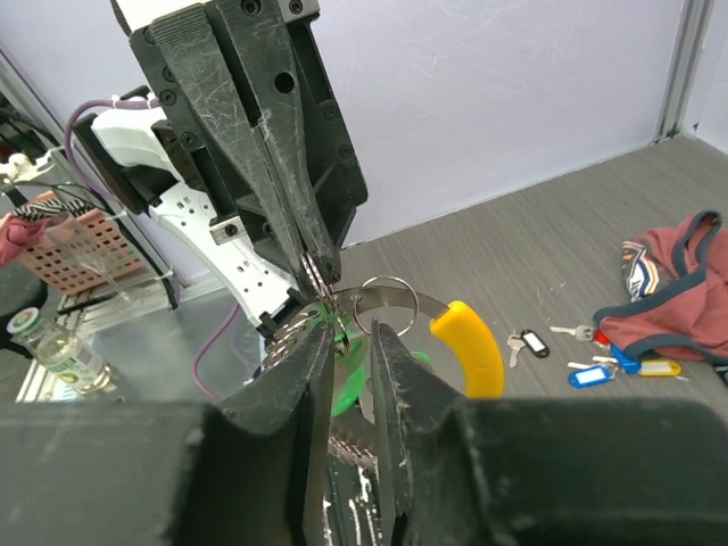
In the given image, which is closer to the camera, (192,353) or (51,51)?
(51,51)

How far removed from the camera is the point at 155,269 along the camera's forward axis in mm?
838

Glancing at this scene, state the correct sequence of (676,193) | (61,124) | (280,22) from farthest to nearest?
(676,193) > (61,124) > (280,22)

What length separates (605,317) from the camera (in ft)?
1.848

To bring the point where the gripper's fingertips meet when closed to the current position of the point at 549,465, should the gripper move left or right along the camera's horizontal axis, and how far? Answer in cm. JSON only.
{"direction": "right", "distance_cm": 1.6}

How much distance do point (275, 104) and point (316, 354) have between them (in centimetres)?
10.2

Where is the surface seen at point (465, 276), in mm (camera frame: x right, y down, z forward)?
(173, -2, 717)

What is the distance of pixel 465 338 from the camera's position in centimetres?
17.8

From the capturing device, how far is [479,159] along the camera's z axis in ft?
2.775

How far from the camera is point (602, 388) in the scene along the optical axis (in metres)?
0.533

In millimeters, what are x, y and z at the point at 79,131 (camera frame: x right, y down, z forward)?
(-286, -151, 454)

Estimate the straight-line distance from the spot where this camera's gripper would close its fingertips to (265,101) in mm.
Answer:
91

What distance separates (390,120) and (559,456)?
0.786 metres

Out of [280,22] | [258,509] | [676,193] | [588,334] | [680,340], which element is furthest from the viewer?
[676,193]

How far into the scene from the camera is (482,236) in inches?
30.47

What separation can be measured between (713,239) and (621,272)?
0.375 feet

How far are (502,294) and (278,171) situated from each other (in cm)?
57.4

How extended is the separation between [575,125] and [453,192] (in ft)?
0.836

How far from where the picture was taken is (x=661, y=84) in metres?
0.812

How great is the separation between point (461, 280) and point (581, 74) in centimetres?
42.7

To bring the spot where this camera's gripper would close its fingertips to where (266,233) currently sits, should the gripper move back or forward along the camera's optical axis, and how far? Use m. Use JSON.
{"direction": "forward", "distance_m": 0.052}

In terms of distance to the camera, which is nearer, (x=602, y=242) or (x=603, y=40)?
(x=602, y=242)

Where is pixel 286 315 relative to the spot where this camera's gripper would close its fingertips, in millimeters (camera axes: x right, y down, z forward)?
(-86, 28, 400)

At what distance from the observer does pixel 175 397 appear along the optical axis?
698mm

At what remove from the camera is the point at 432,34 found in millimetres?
688

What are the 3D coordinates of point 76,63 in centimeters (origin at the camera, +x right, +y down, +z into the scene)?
(-38.7, -29.6, 60.8)
